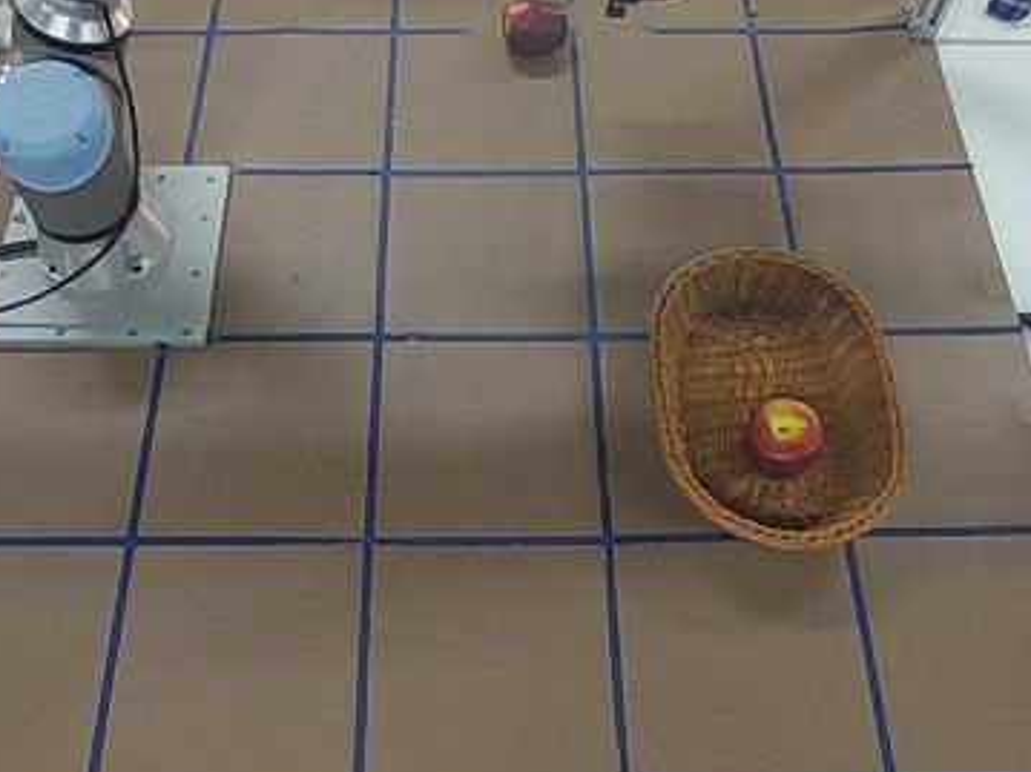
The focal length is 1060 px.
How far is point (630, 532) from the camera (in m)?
1.063
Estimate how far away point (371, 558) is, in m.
1.053
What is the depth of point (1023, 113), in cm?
144.1
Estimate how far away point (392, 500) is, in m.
1.085
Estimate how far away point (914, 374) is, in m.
1.151
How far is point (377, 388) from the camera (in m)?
1.147
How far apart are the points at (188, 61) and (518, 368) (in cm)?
63.2
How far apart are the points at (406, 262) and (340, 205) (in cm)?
11.9
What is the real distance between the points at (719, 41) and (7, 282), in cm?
93.9
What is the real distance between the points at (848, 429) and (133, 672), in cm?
74.6
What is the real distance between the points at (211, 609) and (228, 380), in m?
0.257
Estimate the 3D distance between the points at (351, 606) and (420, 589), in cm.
6.9
